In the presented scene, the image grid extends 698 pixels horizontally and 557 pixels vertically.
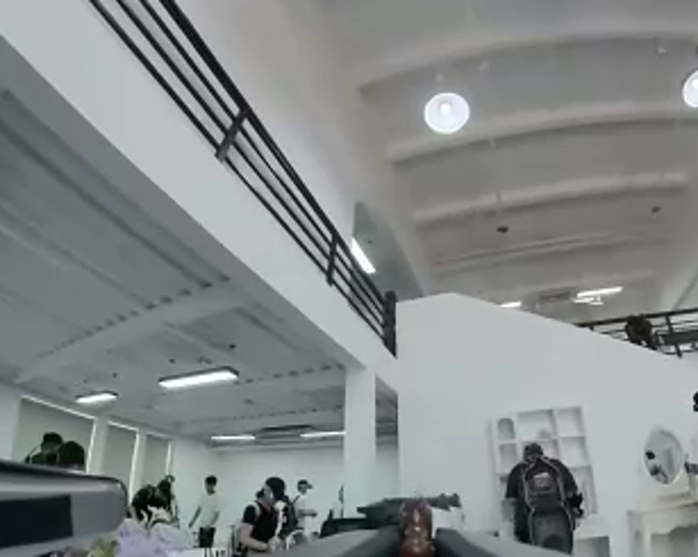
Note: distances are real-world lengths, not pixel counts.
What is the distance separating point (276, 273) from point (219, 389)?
3.454m

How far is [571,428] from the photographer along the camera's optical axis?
117.12 inches

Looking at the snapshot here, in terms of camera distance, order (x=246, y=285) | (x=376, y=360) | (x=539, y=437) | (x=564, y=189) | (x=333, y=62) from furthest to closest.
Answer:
(x=564, y=189)
(x=333, y=62)
(x=376, y=360)
(x=539, y=437)
(x=246, y=285)

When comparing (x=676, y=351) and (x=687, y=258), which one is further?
(x=687, y=258)

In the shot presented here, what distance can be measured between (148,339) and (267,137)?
2.571m

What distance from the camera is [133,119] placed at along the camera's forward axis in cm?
164.1

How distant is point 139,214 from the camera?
2276mm

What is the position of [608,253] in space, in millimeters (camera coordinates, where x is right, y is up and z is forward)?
(6232, 911, 7060)

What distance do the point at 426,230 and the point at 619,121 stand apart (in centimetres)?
436.4

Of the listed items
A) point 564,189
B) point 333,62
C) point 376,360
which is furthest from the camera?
point 564,189

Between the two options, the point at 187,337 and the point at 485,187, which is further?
the point at 485,187

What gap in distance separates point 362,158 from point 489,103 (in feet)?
7.691

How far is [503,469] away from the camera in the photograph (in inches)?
119.33

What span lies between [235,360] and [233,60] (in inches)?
126.27

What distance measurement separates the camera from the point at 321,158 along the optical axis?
450.5cm

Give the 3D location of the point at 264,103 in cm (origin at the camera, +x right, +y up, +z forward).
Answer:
(-87.1, 176.9, 346.4)

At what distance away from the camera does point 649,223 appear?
6.146m

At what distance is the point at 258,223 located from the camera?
2496 mm

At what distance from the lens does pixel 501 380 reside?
367.7 centimetres

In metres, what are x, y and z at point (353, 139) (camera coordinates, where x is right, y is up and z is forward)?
(0.026, 1.999, 4.999)

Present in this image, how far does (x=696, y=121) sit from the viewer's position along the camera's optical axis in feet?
14.128

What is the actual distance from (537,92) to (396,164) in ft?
9.050

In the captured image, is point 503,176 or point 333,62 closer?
point 333,62
